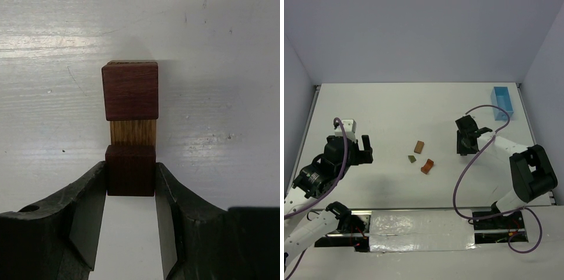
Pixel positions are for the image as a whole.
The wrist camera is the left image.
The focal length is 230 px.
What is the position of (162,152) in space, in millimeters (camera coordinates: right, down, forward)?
(17, 9, 170)

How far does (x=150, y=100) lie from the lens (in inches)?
4.90

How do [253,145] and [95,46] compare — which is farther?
[253,145]

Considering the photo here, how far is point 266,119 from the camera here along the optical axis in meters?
0.16

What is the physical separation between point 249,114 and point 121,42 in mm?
99

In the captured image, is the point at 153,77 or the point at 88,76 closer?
the point at 153,77

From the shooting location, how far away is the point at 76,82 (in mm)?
149

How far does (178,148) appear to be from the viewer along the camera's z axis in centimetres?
16.9

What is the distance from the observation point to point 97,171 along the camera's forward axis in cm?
12.4

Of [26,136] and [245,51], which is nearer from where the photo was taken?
[245,51]

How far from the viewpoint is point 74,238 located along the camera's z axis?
0.256 feet

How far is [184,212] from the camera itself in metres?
0.07

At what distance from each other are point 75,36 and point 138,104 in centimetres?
6.0

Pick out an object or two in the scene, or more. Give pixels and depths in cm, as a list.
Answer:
- dark brown block [129, 170]: 14.0 cm
- tan block [132, 132]: 14.7 cm

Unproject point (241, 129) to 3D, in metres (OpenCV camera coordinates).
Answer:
(0.072, -0.007, 0.163)

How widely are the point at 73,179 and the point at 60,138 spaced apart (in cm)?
3.5

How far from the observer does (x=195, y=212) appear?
2.80 inches

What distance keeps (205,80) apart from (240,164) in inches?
2.78
